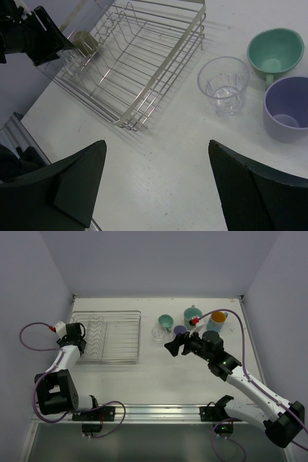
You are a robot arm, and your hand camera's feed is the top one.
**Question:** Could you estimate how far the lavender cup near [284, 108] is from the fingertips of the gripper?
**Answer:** 27.3 centimeters.

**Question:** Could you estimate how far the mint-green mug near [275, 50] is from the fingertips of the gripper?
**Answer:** 34.2 centimeters.

